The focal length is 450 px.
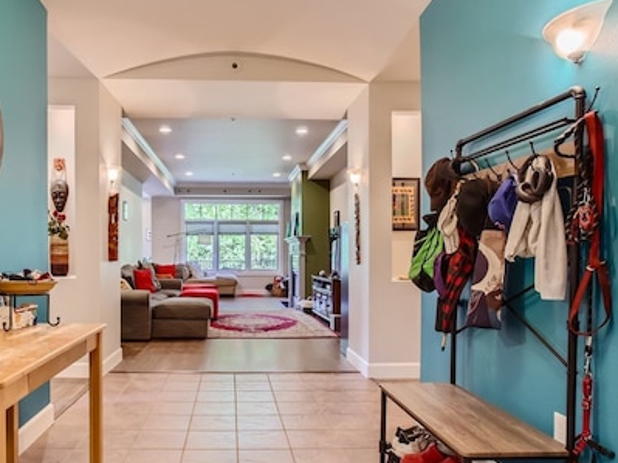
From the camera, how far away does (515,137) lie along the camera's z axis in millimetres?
2115

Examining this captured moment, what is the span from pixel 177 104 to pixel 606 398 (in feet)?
13.7

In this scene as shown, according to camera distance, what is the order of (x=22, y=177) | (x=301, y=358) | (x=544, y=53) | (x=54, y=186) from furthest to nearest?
1. (x=301, y=358)
2. (x=54, y=186)
3. (x=22, y=177)
4. (x=544, y=53)

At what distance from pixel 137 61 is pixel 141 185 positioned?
19.4 feet

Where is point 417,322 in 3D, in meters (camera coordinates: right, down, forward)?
(0.96, 0.85, 4.27)

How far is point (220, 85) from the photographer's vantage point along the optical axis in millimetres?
4031

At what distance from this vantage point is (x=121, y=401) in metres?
3.20

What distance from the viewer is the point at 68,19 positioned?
296 centimetres

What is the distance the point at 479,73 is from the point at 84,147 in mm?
3274

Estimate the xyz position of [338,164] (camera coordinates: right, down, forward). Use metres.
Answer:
(0.43, -1.10, 7.67)

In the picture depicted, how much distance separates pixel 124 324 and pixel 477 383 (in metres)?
4.41

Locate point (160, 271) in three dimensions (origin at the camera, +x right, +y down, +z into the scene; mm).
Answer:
(-3247, 877, 9253)

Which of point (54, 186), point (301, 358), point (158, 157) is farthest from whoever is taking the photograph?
point (158, 157)

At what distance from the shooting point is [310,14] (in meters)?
3.19

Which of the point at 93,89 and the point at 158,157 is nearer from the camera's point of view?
the point at 93,89

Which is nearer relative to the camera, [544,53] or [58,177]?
[544,53]

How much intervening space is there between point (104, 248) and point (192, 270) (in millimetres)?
6569

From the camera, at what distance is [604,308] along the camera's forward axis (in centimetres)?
164

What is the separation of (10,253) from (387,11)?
282 centimetres

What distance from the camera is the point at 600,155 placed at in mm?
1637

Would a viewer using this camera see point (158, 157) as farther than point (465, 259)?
Yes

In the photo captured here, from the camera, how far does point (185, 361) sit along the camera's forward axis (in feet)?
14.8

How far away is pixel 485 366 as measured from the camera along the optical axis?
2.34 m
